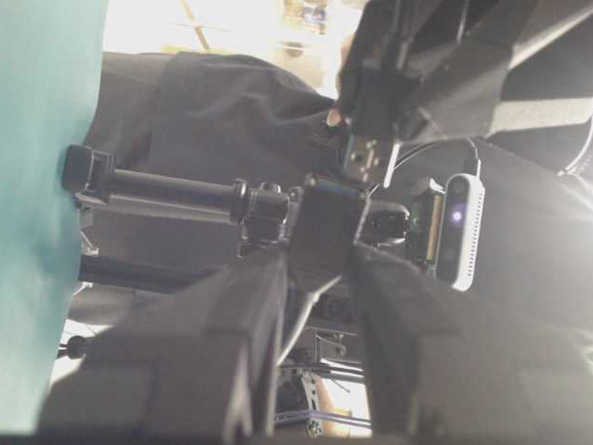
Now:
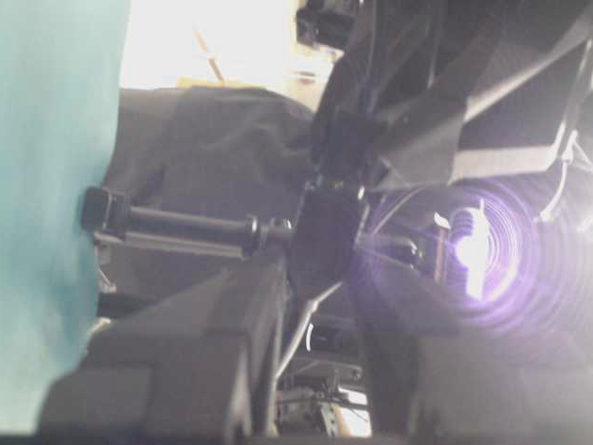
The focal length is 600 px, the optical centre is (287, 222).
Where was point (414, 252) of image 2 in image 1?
[407, 218]
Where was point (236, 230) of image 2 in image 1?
[224, 192]
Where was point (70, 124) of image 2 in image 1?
[51, 78]
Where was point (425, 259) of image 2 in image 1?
[417, 226]
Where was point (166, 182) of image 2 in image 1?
[152, 148]
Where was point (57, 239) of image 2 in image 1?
[38, 199]
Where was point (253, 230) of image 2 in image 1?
[242, 194]
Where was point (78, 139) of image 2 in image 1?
[60, 95]
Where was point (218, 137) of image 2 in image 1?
[207, 104]
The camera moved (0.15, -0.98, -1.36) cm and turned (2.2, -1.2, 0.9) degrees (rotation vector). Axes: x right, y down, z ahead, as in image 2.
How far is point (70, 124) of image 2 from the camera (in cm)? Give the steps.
Same point in image 1: (51, 78)
Lens distortion: small
Corrected for the turn = (51, 78) rotated by (-2.2, 1.2, -0.9) degrees = (65, 107)
Shift in y = 107 - 124 = -17 px
Pixels from centre = 107 - 222 = -115 px
Depth = (focal length × move down - pixels from centre × move ahead) / shift = (600 × (-0.98) - (-115) × (-1.36)) / (-17) = (-588 - 156.4) / (-17) = -744.4 / (-17) = 43.8 cm
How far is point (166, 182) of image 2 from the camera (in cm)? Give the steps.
Same point in image 1: (152, 148)
Lens distortion: small
Corrected for the turn = (152, 148) rotated by (-2.2, 1.2, -0.9) degrees = (165, 174)
Shift in y = 174 - 182 = -8 px, too small to triangulate
Estimated depth ≈ 82.3 cm
